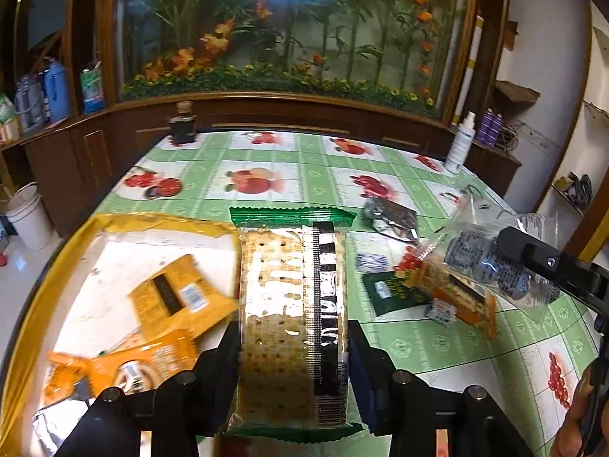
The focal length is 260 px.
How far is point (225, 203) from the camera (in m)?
0.352
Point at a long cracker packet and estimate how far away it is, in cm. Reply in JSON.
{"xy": [292, 382], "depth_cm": 9.3}
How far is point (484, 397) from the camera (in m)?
0.058
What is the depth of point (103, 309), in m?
0.211
